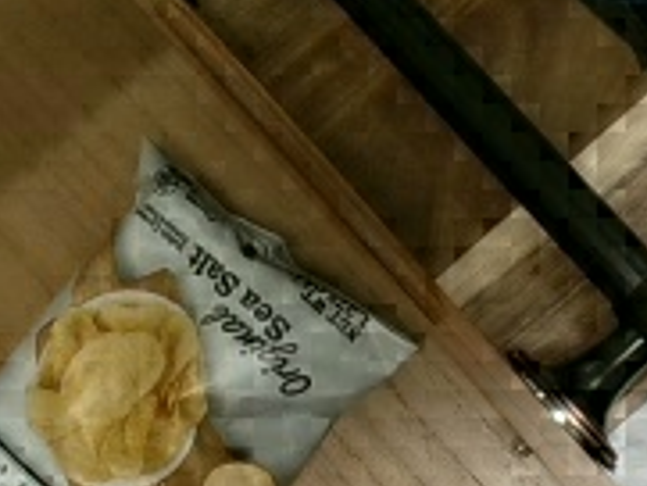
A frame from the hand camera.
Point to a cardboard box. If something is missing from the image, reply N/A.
N/A
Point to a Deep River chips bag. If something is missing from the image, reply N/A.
(126, 437)
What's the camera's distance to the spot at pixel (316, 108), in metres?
0.452 m from the camera.
